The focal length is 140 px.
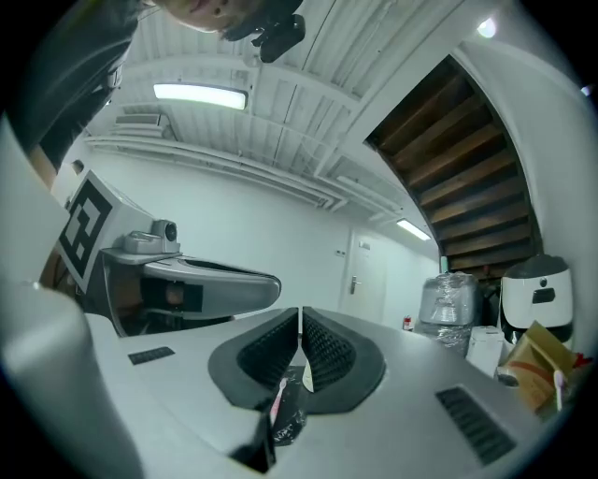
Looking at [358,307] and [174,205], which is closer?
[174,205]

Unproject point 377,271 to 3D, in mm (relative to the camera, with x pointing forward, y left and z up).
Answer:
(2565, -1532, -639)

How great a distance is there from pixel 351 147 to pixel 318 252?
156.4 cm

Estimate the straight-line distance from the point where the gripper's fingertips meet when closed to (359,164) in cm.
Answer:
188.8

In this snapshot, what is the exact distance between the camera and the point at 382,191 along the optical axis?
209.3 cm

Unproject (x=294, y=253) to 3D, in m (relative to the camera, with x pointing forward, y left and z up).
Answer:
(2.173, 0.071, -0.211)

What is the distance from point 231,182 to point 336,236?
79.04 inches

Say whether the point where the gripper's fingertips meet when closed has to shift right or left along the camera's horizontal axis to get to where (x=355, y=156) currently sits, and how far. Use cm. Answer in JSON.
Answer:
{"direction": "right", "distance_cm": 66.4}

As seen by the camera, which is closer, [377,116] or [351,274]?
[377,116]

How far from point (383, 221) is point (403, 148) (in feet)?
5.231

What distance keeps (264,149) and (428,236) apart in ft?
11.790

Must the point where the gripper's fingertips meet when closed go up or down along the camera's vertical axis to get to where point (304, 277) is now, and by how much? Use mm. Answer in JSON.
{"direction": "down", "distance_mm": 528}

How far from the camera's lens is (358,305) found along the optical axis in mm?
2286

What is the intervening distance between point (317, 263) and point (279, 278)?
63.9cm

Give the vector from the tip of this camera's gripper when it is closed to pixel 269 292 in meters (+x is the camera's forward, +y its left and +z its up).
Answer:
(0.005, 0.018, 0.009)

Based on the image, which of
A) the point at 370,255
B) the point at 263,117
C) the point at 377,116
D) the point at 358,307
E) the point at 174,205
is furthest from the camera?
the point at 370,255

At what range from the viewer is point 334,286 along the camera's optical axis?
2235 millimetres

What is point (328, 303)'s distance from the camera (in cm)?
213.9

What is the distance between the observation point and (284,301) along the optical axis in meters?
1.951

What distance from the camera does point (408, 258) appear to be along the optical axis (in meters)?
2.954

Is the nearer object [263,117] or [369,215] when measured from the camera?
[263,117]

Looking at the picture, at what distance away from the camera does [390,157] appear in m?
1.319

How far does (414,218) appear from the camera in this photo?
8.260ft

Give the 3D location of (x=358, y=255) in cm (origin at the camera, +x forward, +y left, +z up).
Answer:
(250.8, -109.1, -30.5)

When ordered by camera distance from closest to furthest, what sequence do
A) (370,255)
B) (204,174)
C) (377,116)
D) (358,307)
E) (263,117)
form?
(377,116) → (263,117) → (204,174) → (358,307) → (370,255)

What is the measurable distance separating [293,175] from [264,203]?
0.650m

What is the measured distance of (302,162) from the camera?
2.009m
